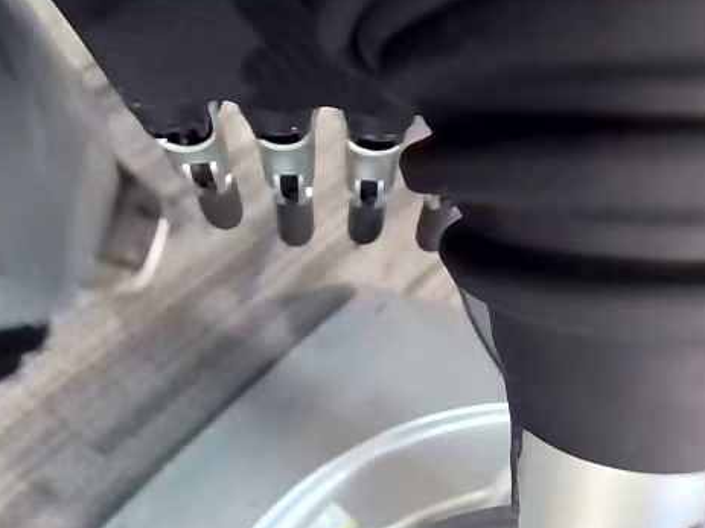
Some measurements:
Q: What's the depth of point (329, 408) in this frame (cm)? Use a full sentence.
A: In this image, the depth of point (329, 408) is roughly 40 cm.
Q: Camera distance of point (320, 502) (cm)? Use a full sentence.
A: The depth of point (320, 502) is 32 cm.
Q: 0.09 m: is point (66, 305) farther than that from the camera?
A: yes
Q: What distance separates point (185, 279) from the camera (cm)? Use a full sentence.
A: The distance between the lens and point (185, 279) is 48 cm.
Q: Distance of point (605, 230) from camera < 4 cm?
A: no
